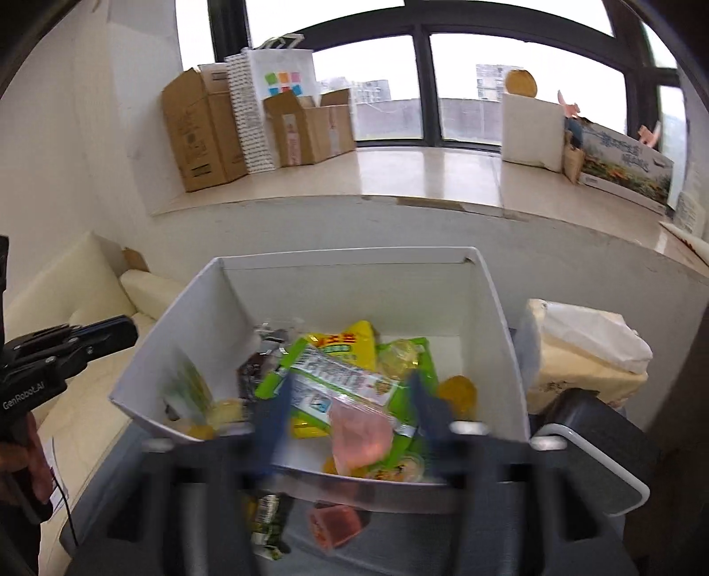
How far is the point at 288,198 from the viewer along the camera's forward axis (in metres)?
0.410

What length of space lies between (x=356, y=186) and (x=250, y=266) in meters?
0.219

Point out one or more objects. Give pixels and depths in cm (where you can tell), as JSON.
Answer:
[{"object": "green-black packet", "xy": [268, 523], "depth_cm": 15.6}, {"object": "red jelly cup", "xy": [333, 525], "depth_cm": 14.8}, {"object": "pink sachet", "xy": [361, 432]}, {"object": "tissue pack", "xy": [581, 350], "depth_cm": 15.7}, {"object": "green packet", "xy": [337, 377], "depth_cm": 23.5}, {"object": "yellow pouch", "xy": [355, 341], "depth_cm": 28.1}]

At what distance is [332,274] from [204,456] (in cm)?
22.7

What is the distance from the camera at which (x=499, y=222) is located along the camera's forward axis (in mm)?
293

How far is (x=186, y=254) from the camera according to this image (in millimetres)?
656

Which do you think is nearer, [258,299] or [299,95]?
[258,299]

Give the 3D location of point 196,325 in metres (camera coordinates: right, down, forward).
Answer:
(-0.163, 0.021, 0.258)

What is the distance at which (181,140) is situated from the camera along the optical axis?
1.951 feet

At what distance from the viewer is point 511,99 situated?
15.81 inches

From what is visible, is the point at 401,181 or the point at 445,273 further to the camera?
the point at 401,181

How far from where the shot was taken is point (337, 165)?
56.0 centimetres

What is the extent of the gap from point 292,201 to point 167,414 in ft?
1.151

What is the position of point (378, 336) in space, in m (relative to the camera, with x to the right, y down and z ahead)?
(0.033, 0.035, 0.313)

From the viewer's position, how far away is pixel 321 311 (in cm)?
31.0

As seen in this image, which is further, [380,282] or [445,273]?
[380,282]

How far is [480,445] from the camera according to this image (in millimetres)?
66

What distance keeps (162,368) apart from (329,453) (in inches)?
6.83
